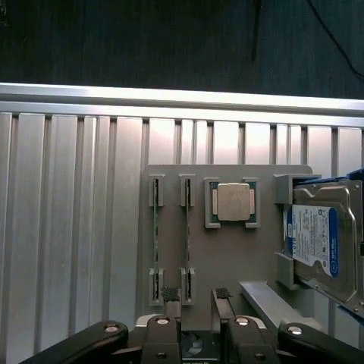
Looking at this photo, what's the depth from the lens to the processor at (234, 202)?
About 34.7 centimetres
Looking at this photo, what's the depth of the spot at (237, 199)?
About 34.7 centimetres
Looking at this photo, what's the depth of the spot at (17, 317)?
About 34.9 centimetres
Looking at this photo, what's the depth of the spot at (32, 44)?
About 121.5 centimetres
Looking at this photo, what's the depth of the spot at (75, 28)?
About 123.4 centimetres
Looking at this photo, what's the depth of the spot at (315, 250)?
About 27.9 centimetres
